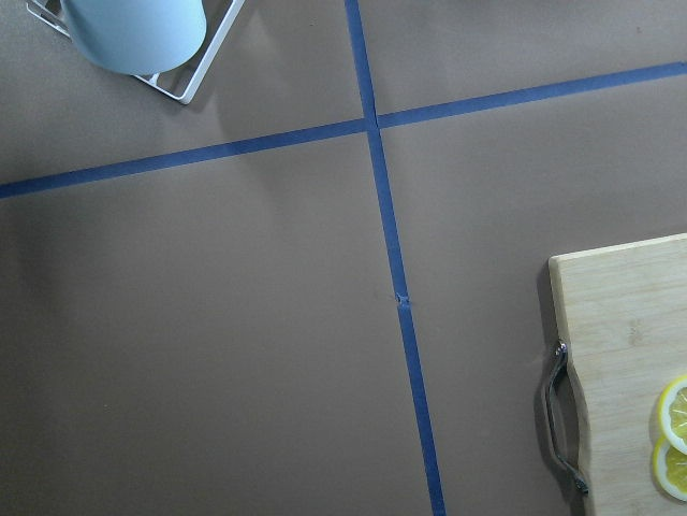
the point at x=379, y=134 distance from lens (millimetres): 374
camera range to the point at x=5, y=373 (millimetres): 383
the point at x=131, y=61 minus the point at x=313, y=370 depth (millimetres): -105
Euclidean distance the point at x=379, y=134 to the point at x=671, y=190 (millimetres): 221
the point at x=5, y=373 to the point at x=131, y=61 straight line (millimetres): 266
